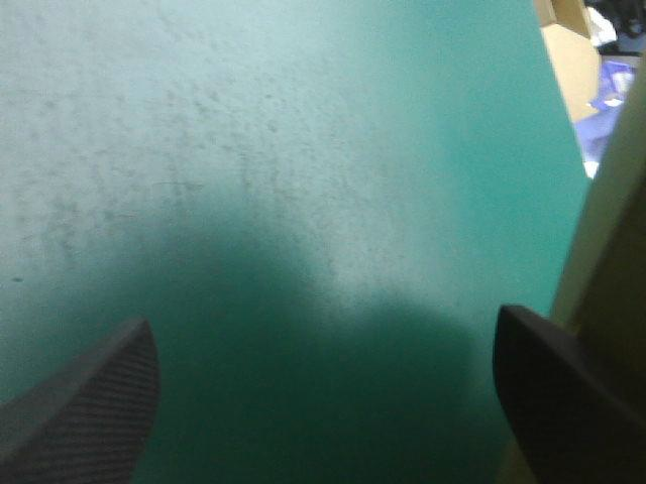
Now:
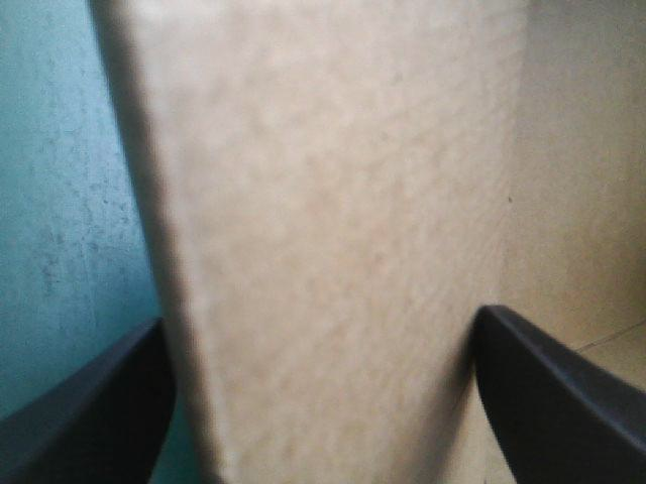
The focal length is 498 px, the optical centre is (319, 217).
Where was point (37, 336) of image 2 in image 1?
[68, 319]
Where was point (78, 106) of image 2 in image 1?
[62, 81]
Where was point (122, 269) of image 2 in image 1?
[136, 246]
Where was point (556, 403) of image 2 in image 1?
on the gripper
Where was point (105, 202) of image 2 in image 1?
[107, 180]
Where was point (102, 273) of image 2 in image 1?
[118, 251]
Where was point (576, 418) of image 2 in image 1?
on the gripper
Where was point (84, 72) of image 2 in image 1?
[62, 45]
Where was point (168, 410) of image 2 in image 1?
on the gripper
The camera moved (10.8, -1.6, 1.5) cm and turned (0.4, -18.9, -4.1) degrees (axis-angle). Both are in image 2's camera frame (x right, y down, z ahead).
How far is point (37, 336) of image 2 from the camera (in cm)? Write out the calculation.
Same point in image 1: (68, 319)
Lens distortion: small
Without the rotation = (68, 319) rotated by (-0.4, 18.9, 4.1) degrees = (244, 301)
Disparity in x = 244 − 37 = 207 px
Pixels from centre = 244 − 319 = -75 px
Depth = (focal length × move right − pixels from centre × move ahead) / disparity = (498 × 10.8 − (-75) × 1.5) / 207 = (5378.4 − (-112.5)) / 207 = 5490.9 / 207 = 26.5 cm
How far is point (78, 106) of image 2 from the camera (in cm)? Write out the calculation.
Same point in image 1: (62, 81)
Lens distortion: small
Without the rotation = (62, 81) rotated by (-0.4, 18.9, 4.1) degrees = (254, 87)
Disparity in x = 254 − 78 = 176 px
Pixels from centre = 254 − 319 = -65 px
Depth = (focal length × move right − pixels from centre × move ahead) / disparity = (498 × 10.8 − (-65) × 1.5) / 176 = (5378.4 − (-97.5)) / 176 = 5475.9 / 176 = 31.1 cm
